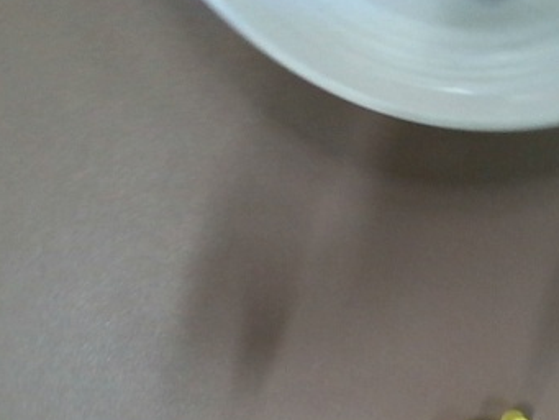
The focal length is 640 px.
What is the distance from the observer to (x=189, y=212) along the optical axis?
0.201 m

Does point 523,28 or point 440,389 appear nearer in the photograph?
point 523,28

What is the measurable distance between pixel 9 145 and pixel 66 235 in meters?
0.030

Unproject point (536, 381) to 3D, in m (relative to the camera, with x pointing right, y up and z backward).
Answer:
(0.086, -0.057, -0.199)

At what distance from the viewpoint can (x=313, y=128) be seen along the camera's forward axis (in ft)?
0.640

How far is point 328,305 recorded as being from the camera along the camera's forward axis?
20.1 cm

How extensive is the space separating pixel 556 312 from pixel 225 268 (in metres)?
0.108

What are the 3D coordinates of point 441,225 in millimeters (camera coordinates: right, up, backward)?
(51, -5, -196)

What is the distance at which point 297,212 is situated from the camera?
19.8 centimetres

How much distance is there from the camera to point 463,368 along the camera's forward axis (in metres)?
0.201

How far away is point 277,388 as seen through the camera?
206 millimetres

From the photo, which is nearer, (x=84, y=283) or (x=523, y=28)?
(x=523, y=28)

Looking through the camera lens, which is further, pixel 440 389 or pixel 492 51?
pixel 440 389

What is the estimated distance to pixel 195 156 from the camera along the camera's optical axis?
198 millimetres

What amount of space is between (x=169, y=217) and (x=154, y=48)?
49mm

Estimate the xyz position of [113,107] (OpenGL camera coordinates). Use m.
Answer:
(-0.048, 0.029, -0.199)

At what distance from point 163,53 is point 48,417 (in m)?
0.122

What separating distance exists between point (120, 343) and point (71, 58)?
87mm

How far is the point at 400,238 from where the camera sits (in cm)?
19.7

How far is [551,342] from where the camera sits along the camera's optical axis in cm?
19.7

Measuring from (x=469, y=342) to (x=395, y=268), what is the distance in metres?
0.035
